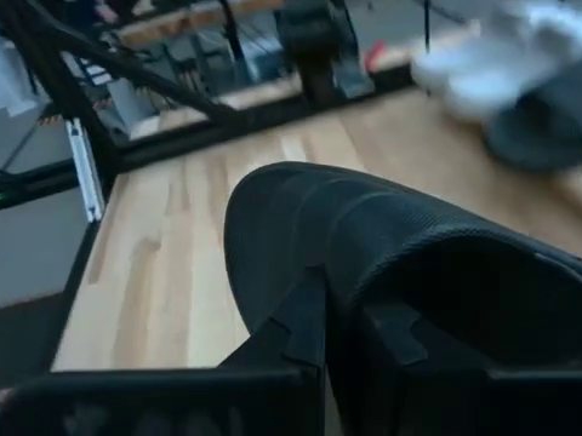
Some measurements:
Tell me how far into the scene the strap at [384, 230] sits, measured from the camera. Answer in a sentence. The estimated depth of the strap at [384, 230] from the camera is 9.6 centimetres.
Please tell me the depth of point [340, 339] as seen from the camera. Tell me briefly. Point [340, 339] appears at a camera distance of 8.7 centimetres.
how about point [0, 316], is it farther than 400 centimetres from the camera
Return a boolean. false
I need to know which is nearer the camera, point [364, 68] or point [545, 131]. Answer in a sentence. When point [364, 68] and point [545, 131] are compared by distance to the camera, the closer is point [545, 131].
